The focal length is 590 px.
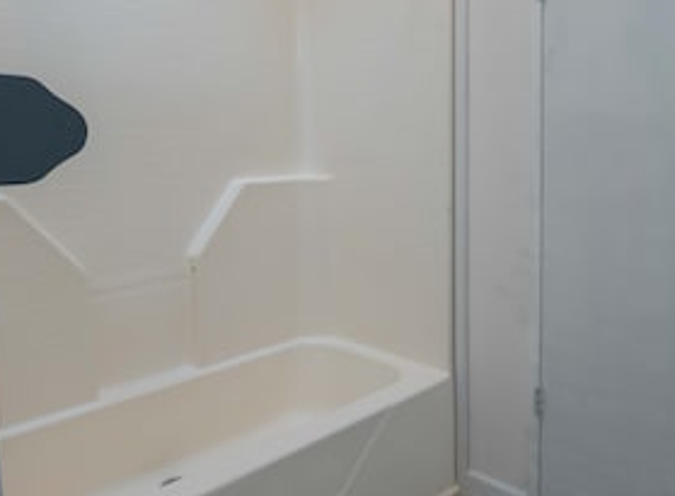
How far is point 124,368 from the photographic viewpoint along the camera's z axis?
2.26 metres

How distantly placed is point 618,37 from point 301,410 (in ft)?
6.15

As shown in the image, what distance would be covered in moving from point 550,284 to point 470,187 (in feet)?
1.43

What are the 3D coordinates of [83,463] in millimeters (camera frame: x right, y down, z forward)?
(-732, 649, 2131)

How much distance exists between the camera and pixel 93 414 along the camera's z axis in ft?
7.00

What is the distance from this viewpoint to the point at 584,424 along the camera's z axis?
5.65 feet

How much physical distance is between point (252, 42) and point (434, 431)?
1.63 metres

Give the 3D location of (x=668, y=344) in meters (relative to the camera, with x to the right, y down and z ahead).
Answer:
(0.91, 0.27, 1.47)

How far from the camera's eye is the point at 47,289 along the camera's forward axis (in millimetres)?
2071

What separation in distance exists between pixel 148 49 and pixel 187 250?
2.36 feet

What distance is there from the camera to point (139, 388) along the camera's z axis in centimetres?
226

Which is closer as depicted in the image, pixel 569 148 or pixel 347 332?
pixel 569 148

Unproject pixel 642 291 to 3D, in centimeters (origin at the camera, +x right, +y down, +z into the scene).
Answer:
(86, 12, 151)

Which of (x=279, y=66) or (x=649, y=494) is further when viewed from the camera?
(x=279, y=66)

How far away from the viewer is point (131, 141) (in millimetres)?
2195

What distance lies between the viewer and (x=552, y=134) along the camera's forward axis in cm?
167

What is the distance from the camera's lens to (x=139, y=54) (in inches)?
84.9

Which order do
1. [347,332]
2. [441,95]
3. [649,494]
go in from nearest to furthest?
[649,494] < [441,95] < [347,332]

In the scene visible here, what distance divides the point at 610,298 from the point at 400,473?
0.87 metres

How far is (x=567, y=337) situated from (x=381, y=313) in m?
0.78

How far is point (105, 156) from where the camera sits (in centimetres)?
215

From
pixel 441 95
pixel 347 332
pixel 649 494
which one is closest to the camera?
pixel 649 494
